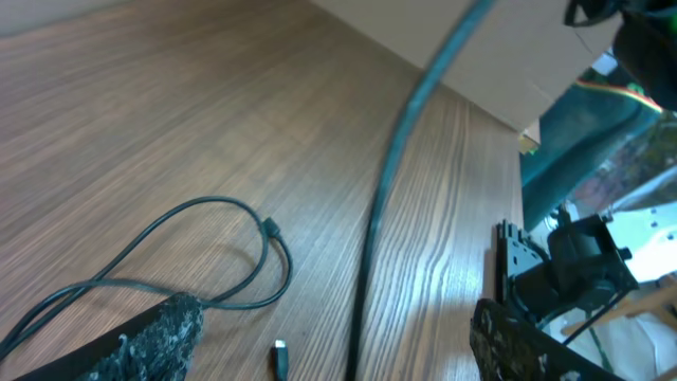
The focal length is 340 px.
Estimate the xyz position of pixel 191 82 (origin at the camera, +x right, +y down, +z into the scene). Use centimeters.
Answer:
(-22.0, -16.3, 51.0)

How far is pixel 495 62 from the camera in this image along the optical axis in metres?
0.79

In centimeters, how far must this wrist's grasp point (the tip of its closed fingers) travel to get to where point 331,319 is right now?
29.5

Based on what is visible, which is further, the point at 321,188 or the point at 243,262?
the point at 321,188

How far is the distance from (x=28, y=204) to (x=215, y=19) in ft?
1.52

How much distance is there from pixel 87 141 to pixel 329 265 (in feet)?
1.02

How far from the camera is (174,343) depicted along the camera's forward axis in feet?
0.27

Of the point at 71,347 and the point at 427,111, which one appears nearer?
the point at 71,347

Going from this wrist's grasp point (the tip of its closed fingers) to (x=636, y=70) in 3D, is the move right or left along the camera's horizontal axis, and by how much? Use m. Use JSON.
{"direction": "right", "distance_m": 0.208}

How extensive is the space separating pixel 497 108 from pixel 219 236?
75.3 centimetres

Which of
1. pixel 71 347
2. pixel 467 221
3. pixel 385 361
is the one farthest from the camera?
pixel 467 221

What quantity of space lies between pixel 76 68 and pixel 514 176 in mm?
778

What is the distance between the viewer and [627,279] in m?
0.37

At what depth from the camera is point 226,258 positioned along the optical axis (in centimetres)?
36.6

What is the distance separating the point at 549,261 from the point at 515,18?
55.1cm

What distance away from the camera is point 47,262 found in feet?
0.98

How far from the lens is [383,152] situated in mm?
591

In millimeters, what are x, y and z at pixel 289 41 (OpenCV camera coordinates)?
(-101, -303, 692)

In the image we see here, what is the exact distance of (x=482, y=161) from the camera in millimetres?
708

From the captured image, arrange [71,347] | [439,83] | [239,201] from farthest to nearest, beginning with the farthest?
[439,83] → [239,201] → [71,347]

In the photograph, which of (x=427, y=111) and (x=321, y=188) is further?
(x=427, y=111)

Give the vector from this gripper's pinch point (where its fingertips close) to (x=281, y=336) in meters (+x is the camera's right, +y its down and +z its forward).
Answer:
(-0.056, 0.110, 0.245)

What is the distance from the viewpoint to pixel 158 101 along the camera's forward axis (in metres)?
0.46

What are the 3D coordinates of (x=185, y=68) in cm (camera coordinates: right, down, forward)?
(-23.5, -18.9, 52.3)

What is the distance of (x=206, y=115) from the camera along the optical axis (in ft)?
1.57

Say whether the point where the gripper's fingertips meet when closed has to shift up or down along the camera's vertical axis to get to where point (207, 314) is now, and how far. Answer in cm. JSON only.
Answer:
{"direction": "down", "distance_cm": 8.4}

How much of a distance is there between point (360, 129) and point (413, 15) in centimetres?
38.3
